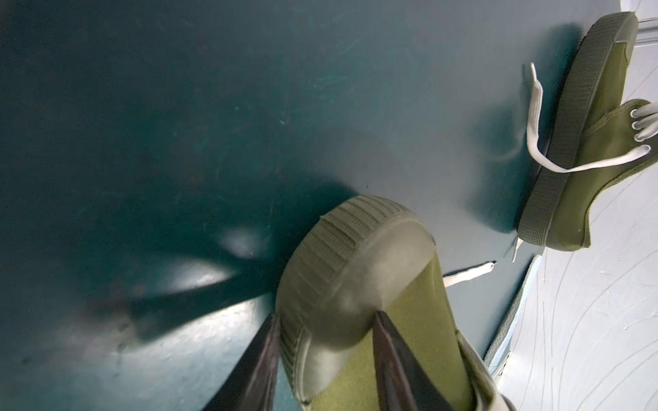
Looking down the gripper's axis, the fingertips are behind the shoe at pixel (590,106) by one hundred ninety-six millimetres.
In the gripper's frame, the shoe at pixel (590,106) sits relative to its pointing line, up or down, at sixty-one millimetres up.
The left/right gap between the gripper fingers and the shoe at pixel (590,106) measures two hundred eighty millimetres right.
